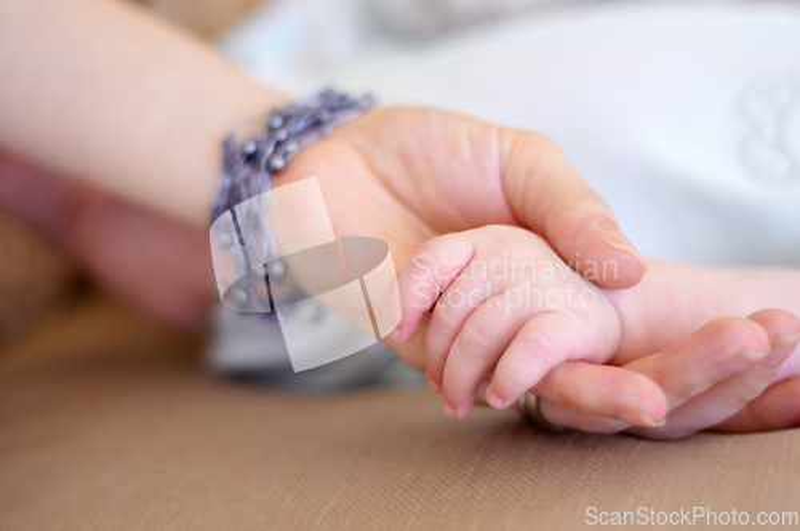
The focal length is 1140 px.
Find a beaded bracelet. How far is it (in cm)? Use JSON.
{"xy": [258, 184], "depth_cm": 34.3}
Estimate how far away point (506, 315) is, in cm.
28.2
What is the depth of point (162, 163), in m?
0.371
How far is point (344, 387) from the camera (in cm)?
42.0
